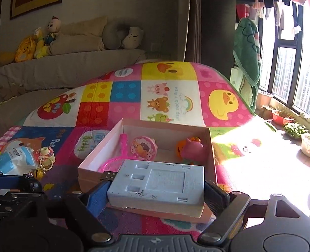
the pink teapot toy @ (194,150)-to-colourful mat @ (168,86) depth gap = 29.0 centimeters
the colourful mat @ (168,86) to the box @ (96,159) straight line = 40.7 centimeters
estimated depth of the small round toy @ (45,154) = 35.4 centimeters
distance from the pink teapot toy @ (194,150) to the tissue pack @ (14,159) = 35.8 centimeters
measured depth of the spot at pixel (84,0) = 125.4 centimeters
